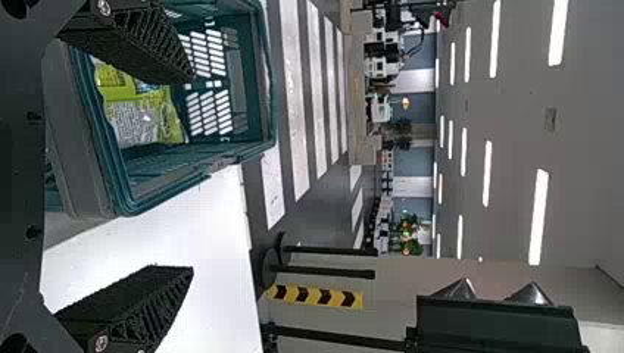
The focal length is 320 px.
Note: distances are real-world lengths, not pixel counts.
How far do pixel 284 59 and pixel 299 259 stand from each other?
6.703 ft

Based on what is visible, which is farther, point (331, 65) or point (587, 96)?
point (331, 65)

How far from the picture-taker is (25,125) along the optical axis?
11.8 centimetres

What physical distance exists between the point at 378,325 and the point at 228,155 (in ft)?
8.250

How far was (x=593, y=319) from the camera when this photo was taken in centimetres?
207.3

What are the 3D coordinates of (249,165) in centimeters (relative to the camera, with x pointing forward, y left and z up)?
(239.7, 47.0, 7.2)

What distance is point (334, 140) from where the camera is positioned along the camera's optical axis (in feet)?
17.637

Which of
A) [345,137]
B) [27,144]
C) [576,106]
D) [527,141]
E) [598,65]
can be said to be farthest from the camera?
[345,137]

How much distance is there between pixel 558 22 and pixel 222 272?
13.983ft

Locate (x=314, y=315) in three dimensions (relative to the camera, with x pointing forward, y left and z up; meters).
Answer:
(2.646, -0.017, -1.170)

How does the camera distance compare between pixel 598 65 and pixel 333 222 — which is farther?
pixel 333 222

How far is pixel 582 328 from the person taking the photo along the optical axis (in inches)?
81.02

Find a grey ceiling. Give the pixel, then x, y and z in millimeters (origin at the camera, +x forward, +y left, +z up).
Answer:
(514, 147), at (4638, -2960, 400)

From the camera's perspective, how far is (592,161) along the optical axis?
2.754 meters

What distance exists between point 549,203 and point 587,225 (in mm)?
758

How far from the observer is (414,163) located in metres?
13.935

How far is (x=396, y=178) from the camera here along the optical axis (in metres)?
14.223

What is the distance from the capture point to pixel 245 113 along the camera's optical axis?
19.19 inches
